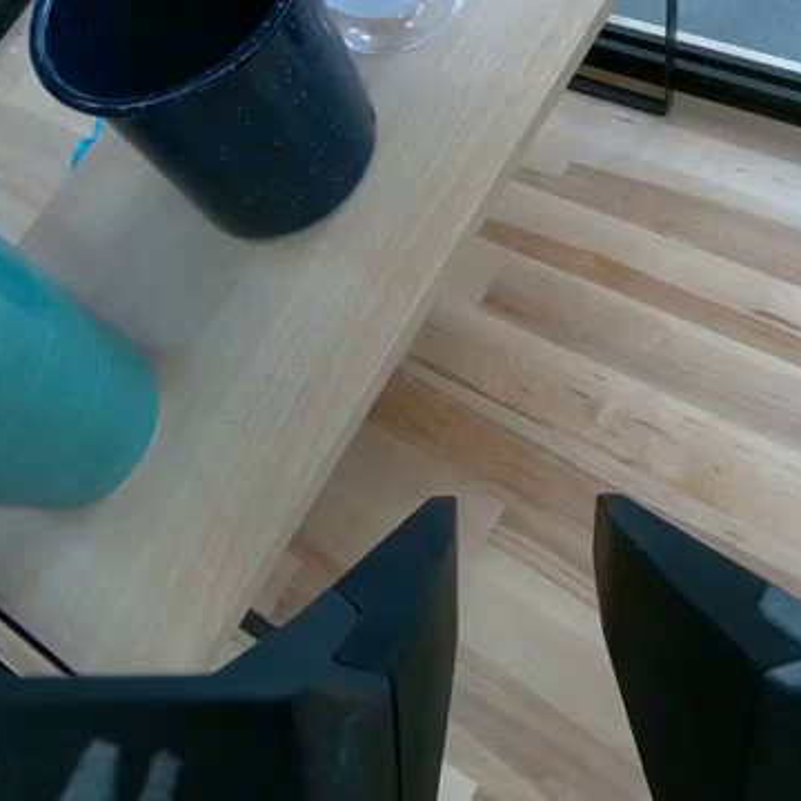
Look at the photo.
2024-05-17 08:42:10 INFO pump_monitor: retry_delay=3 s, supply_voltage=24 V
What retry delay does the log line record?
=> The log line records a retry delay of 3 seconds.
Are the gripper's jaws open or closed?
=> They are open.
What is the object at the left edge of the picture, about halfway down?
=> It is a teal object with a rounded, cylindrical shape, resembling a cup.
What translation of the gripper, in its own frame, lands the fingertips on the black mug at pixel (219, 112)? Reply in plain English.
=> Travel 89 millimeters to the left, 62 millimeters up and 148 millimeters forward.
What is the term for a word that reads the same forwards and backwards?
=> A palindrome.
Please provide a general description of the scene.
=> A black gripper is positioned beside a light wooden surface on which a dark speckled mug or cup, a teal cylindrical object and part of a clear item are visible. Below the surface is a floor of pale and brown wooden planks. A dark metal frame appears in the upper right corner.
